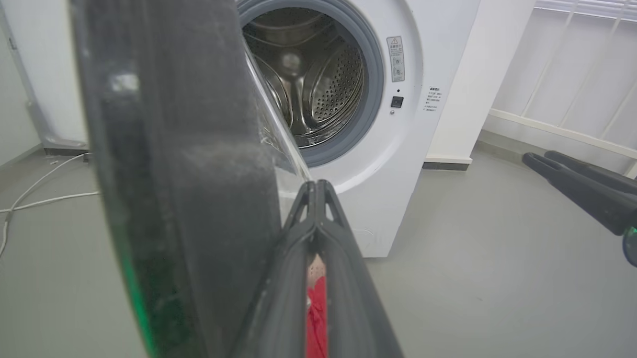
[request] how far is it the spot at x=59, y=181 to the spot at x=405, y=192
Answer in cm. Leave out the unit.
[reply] 125.1
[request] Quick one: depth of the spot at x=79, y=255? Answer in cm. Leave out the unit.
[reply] 69.8
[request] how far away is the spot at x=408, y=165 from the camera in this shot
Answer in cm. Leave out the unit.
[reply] 59.2
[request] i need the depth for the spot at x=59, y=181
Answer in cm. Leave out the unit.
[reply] 95.0
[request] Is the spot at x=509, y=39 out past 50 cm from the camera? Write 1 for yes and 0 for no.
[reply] 1
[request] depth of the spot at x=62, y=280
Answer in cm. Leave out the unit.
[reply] 62.9
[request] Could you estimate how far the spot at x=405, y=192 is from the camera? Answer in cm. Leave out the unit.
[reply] 63.6
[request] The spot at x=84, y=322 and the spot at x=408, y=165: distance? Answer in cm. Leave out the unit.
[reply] 81.0
